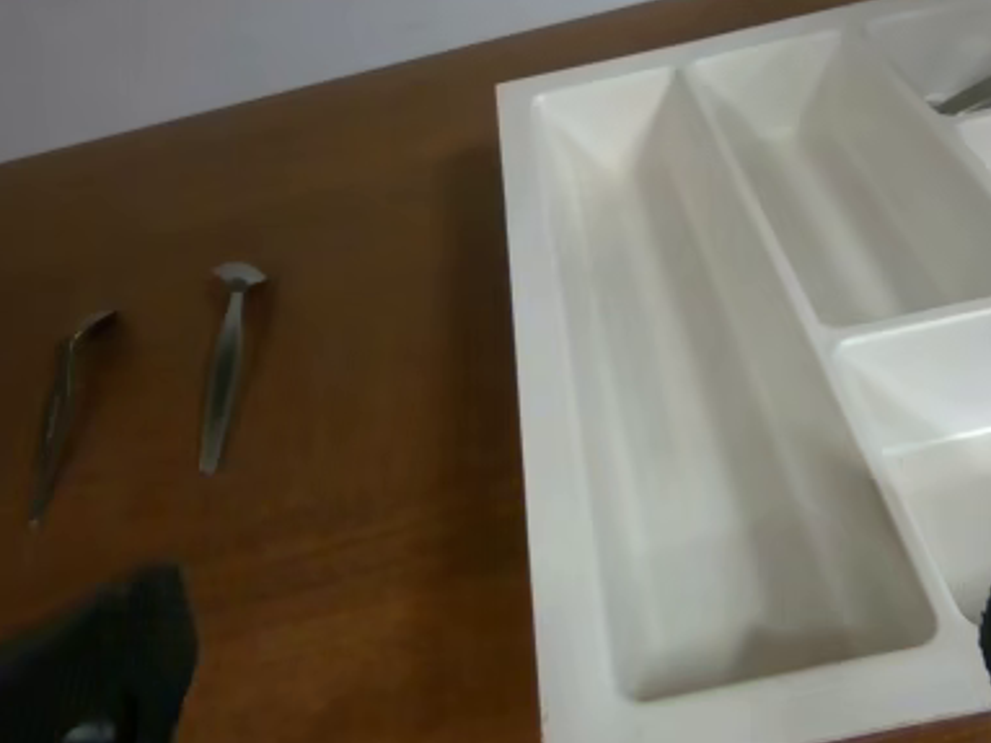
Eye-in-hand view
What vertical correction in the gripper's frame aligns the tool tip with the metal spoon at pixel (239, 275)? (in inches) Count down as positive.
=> 3.8
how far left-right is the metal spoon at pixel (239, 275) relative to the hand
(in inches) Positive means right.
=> -6.9
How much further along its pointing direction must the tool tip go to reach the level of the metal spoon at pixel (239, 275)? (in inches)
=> 11.9
